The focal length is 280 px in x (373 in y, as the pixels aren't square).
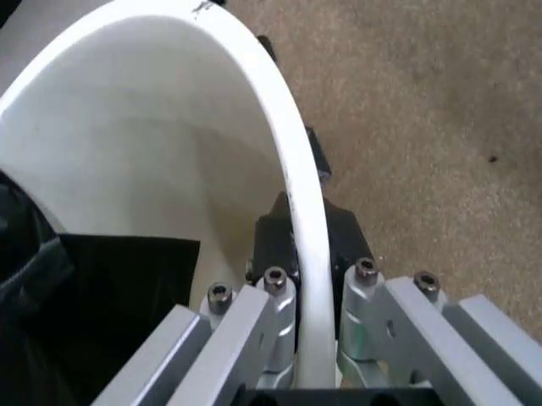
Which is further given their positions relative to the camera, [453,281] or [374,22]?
[374,22]

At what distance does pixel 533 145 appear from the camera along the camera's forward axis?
0.933 ft

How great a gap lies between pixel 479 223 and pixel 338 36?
0.846 feet

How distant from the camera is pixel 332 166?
0.366 meters

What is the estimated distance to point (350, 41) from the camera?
390 mm

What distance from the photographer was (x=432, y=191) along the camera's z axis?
0.314 meters

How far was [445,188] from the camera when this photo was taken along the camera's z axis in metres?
0.309

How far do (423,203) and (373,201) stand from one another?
55 millimetres

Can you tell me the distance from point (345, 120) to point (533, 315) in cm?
24.9

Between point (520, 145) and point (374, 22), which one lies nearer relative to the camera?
point (520, 145)

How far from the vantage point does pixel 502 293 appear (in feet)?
0.885

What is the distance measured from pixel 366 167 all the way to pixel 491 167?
13.0 centimetres

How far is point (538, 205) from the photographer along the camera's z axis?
0.273 meters

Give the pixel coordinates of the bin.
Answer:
(292, 194)

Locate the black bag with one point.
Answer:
(93, 296)

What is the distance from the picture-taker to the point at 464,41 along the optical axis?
0.331m

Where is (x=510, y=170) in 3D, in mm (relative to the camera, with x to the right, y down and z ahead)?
(259, -27, 289)

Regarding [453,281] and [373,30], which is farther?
[373,30]

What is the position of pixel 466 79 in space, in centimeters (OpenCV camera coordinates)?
(23.7, -11.2, 32.3)
